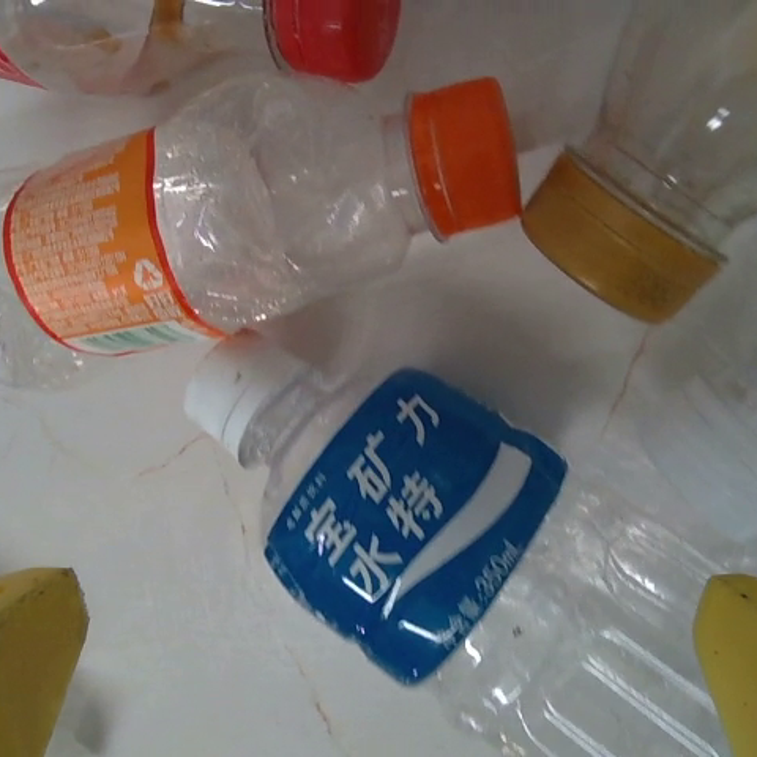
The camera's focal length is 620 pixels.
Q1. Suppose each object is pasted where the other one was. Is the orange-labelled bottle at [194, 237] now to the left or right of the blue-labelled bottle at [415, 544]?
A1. right

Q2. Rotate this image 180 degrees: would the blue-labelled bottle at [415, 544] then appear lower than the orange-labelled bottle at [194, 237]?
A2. no

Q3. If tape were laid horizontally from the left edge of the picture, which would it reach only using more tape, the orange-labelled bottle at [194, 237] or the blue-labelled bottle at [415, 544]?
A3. the blue-labelled bottle

